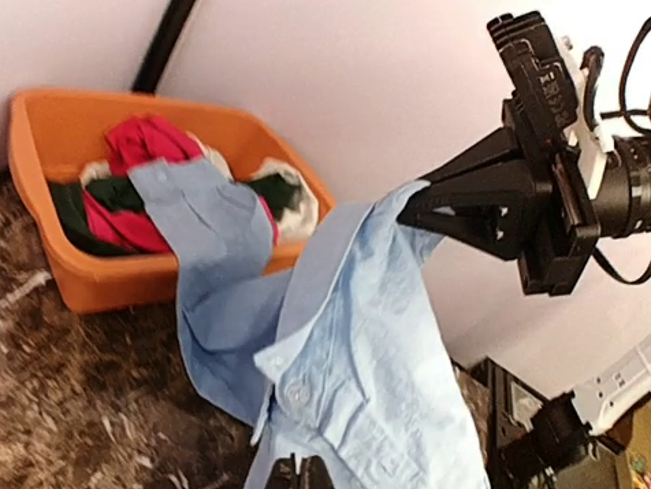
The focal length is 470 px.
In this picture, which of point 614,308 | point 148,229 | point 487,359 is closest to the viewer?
point 148,229

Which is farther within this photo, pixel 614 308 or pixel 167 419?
pixel 614 308

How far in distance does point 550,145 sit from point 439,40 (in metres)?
0.420

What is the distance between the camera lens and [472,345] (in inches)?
30.69

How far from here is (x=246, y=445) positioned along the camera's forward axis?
0.412 meters

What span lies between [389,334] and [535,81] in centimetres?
13.6

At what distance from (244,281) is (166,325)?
10.4cm

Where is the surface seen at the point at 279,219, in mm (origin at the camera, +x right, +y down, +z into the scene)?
(-57, -31, 587)

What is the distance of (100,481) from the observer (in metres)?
0.309

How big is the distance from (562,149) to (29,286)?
45.5 cm

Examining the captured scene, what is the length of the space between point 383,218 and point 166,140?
407 mm

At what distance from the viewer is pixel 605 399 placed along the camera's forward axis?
0.464 m

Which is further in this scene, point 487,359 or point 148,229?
point 487,359

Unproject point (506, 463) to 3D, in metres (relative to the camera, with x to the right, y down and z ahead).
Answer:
(0.249, 0.296, 0.560)

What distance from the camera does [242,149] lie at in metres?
0.692

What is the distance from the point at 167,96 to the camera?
0.716 meters

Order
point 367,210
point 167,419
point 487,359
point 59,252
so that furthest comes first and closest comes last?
point 487,359
point 167,419
point 59,252
point 367,210

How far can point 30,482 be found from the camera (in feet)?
0.896

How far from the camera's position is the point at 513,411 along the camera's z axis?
0.687m

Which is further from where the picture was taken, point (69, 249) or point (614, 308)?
point (614, 308)

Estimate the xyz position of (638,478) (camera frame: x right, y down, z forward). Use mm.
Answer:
(597, 442, 679)

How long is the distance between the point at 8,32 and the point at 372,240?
41.5 centimetres

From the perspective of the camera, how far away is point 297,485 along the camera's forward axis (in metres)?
0.079
